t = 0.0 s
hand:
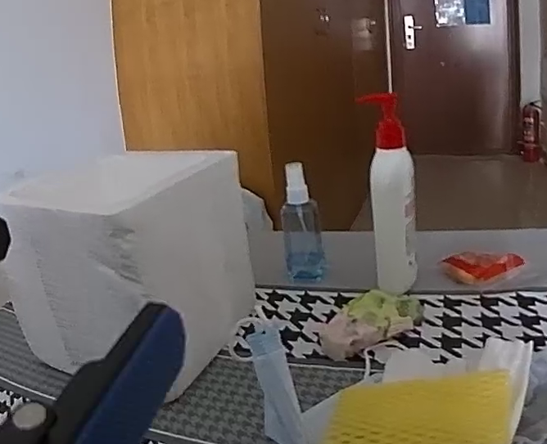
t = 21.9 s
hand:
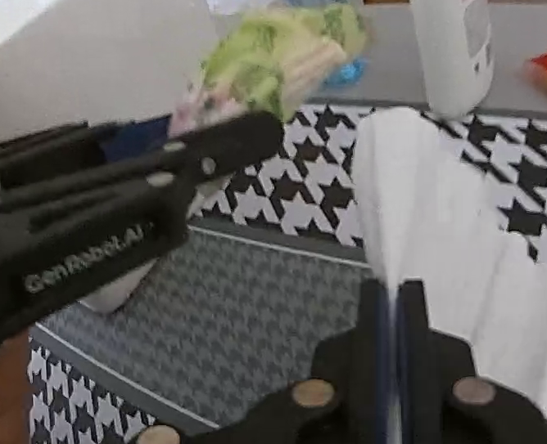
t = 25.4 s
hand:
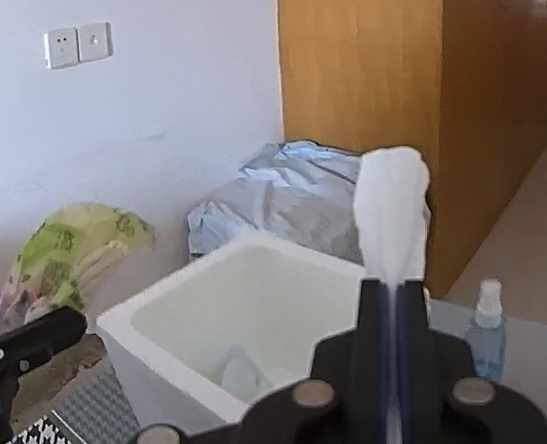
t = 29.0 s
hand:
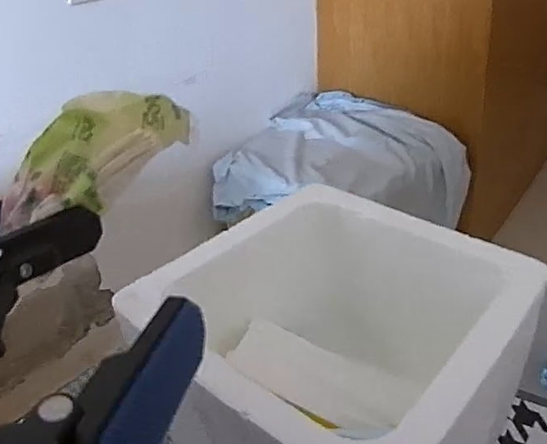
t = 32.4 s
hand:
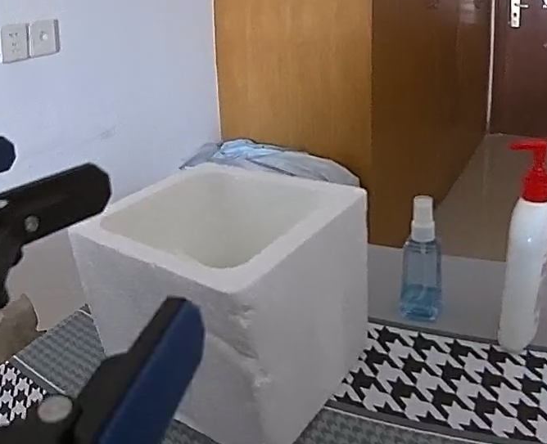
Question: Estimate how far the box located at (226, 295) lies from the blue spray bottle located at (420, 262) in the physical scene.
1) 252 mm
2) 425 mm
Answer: 1) 252 mm

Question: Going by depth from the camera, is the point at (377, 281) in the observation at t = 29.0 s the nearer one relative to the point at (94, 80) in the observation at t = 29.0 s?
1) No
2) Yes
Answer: 2) Yes

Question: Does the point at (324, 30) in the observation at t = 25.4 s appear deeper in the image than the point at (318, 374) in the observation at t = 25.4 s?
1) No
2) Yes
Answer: 2) Yes

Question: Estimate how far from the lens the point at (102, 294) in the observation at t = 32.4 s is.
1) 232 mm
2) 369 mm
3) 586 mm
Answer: 2) 369 mm

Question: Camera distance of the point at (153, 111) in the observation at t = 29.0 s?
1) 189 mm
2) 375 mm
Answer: 1) 189 mm

